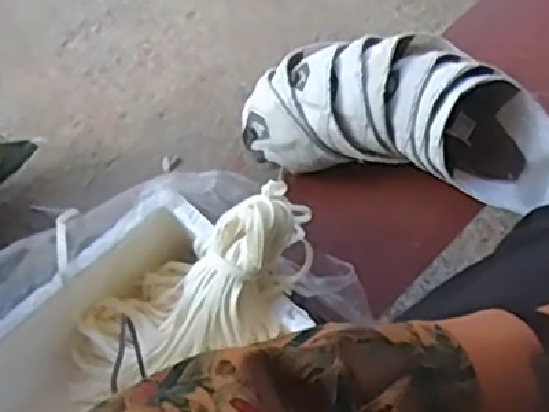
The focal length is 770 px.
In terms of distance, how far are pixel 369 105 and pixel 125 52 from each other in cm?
44.6

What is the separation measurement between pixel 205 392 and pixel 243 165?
0.753 meters

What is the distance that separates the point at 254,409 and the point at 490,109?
2.389 ft

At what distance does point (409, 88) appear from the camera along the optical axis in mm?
890

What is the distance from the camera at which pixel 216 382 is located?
12.04 inches

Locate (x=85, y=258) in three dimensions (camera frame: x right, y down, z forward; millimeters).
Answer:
(-182, 52, 822)

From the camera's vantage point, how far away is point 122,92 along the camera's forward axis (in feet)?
3.795

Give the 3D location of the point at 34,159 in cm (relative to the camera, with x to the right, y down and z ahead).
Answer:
(-30.7, -6.2, 109.5)

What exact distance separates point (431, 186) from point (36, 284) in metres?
0.462

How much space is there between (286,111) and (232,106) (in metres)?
0.183

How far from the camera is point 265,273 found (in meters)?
0.785

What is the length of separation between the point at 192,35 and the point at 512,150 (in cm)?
52.3

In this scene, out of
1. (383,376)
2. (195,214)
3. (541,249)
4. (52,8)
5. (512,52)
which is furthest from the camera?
(52,8)

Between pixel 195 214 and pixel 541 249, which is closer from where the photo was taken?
pixel 541 249

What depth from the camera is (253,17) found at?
1.177 m

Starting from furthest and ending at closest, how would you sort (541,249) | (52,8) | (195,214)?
(52,8), (195,214), (541,249)

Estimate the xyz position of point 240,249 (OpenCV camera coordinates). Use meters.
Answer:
(-0.028, 0.040, 0.750)

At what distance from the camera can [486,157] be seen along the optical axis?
92.9 centimetres

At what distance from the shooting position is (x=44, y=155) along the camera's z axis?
1099 mm

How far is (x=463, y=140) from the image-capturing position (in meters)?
0.937

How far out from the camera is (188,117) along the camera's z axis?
3.625 feet

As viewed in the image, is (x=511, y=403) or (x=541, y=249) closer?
(x=511, y=403)
